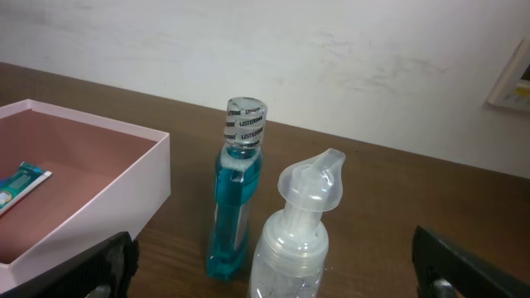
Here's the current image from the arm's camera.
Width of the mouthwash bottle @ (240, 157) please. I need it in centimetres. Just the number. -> 3.1
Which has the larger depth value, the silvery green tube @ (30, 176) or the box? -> silvery green tube
